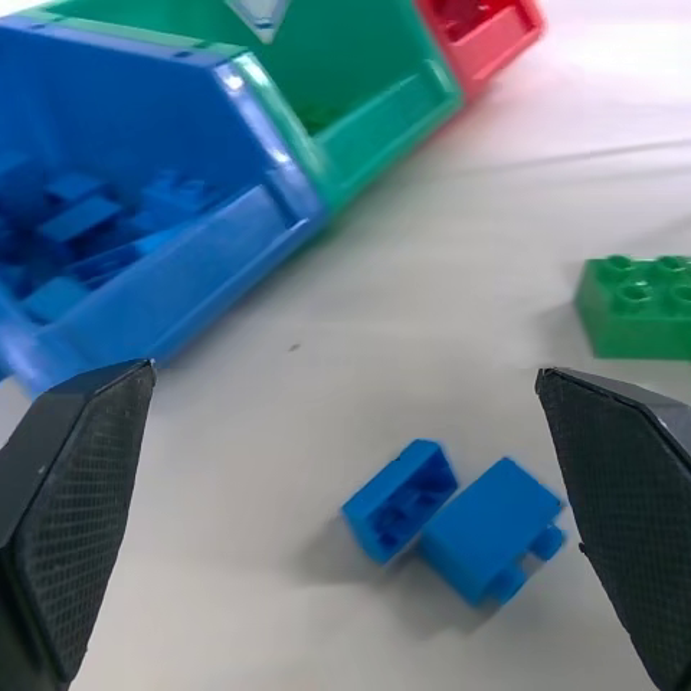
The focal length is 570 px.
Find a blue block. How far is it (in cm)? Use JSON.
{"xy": [498, 521], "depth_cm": 13.6}
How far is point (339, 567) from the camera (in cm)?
14.5
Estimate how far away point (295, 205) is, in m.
0.201
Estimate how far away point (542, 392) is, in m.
0.104
